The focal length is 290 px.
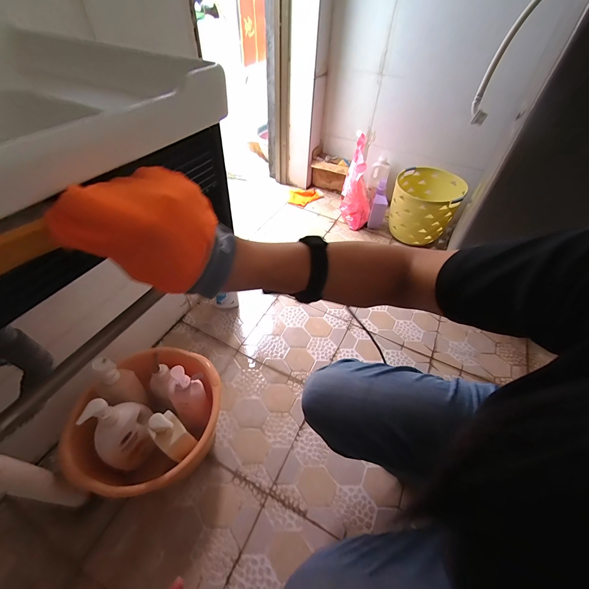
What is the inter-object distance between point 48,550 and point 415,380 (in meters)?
0.88

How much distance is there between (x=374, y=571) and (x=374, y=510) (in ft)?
1.21

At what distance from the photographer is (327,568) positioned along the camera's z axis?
0.41 meters

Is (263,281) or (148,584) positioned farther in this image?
(148,584)

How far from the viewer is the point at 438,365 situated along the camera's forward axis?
101.9cm

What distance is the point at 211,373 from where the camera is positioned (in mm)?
779

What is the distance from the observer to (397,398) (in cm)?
51.9

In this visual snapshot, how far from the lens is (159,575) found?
0.62 m

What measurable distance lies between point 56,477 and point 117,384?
8.02 inches

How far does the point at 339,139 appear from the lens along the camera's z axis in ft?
5.32

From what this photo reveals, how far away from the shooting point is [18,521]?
26.65 inches

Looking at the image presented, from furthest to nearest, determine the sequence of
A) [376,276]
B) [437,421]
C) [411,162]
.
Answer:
[411,162] > [437,421] > [376,276]

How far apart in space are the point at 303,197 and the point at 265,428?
4.033ft

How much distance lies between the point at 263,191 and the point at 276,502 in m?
1.66

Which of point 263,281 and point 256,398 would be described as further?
point 256,398

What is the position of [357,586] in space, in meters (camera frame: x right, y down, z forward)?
(0.085, 0.394, 0.396)

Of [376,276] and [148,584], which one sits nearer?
[376,276]

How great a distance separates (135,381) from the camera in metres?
0.74

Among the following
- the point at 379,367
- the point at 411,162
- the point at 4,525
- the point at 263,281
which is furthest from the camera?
the point at 411,162

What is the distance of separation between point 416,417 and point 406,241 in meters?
1.08

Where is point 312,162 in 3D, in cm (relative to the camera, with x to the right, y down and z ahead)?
(9.9, -74.5, 165.1)

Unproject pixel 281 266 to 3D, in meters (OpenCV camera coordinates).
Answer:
(-0.015, -0.032, 0.331)

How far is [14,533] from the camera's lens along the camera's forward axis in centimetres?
66.1
